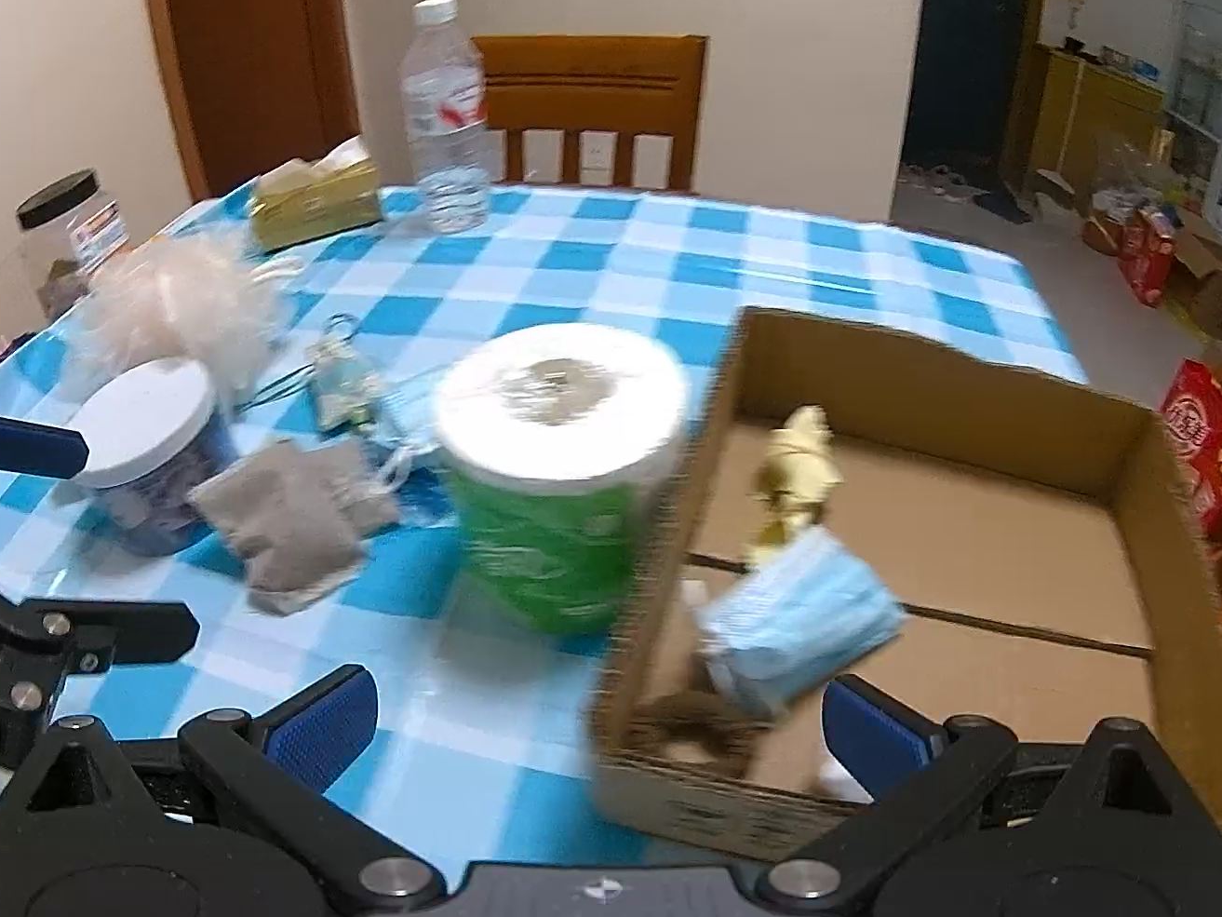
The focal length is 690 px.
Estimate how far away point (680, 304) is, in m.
0.497
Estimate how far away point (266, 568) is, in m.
0.308
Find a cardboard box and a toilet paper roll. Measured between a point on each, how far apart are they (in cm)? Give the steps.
Cardboard box: at (1022, 505), depth ≈ 33.6 cm
Toilet paper roll: at (561, 425), depth ≈ 25.2 cm
Gap across the image ≈ 25.0 cm
Depth gap = 33.6 - 25.2 = 8.4 cm
Straight-line distance = sqrt(gap across the image^2 + depth gap^2) = sqrt(25.0^2 + 8.4^2) = 26.4 cm
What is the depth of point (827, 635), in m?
0.253
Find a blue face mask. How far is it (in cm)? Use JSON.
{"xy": [814, 610], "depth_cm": 25.9}
